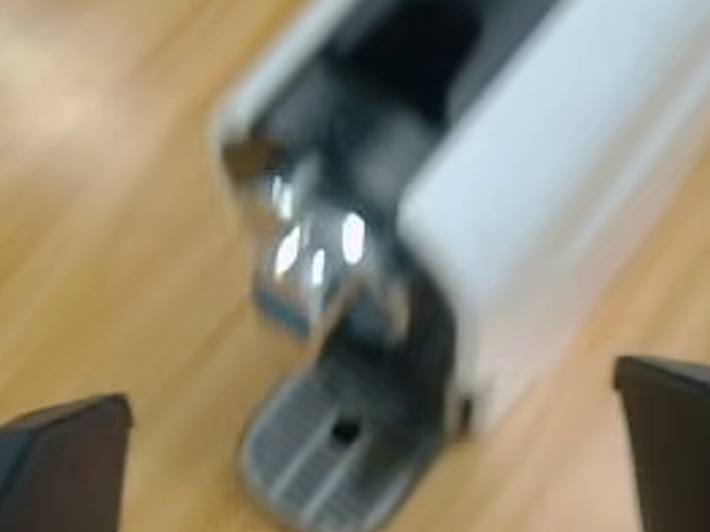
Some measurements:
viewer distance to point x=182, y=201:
19 inches
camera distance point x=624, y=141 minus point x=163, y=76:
-10 inches
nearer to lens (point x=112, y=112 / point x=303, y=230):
point x=303, y=230
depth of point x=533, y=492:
15 inches
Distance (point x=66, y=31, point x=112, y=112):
3 inches
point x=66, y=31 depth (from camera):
21 inches
